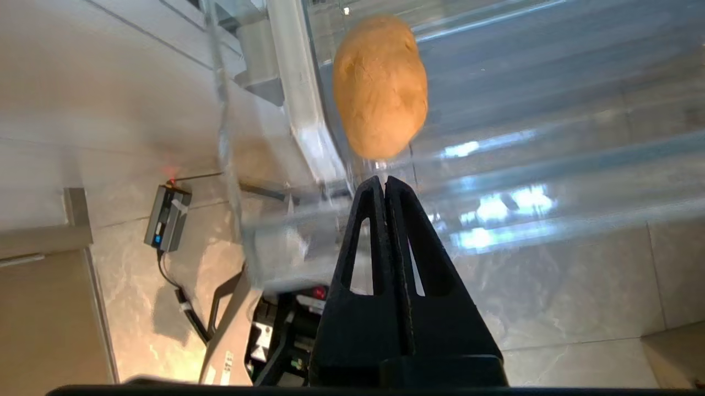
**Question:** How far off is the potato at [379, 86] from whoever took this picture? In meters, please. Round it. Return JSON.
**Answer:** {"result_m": 0.2}

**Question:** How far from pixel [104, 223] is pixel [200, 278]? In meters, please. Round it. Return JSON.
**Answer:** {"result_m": 0.5}

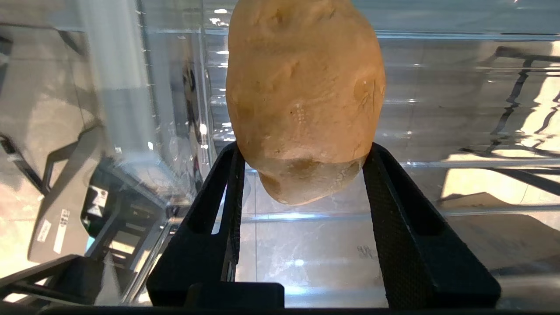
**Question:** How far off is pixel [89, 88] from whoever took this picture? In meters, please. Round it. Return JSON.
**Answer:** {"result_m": 1.0}

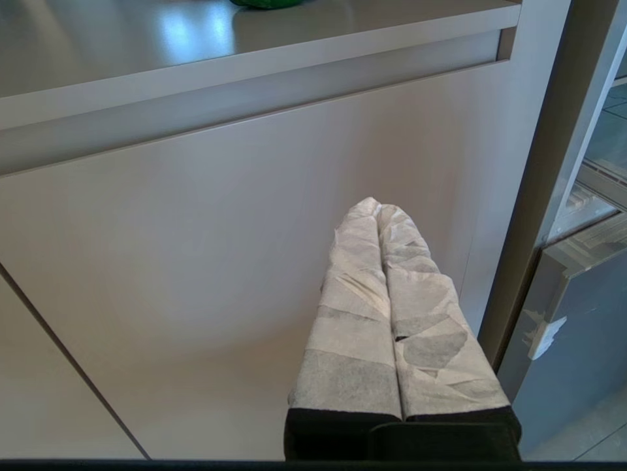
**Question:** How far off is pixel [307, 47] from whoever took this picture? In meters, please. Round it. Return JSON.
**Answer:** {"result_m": 0.3}

